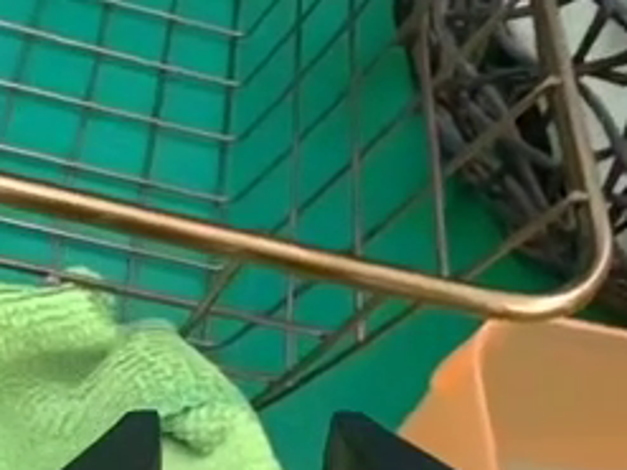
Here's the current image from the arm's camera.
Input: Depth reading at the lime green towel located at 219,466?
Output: 11.7 cm
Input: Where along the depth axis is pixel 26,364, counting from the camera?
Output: 12.8 cm
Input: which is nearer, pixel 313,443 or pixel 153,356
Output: pixel 153,356
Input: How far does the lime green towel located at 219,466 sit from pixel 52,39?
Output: 22.0 cm
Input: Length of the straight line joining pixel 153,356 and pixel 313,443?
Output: 12.6 cm
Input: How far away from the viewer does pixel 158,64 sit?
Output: 30.6 cm
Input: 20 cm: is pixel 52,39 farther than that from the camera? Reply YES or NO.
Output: YES
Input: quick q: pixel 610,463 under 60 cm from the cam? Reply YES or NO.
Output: YES
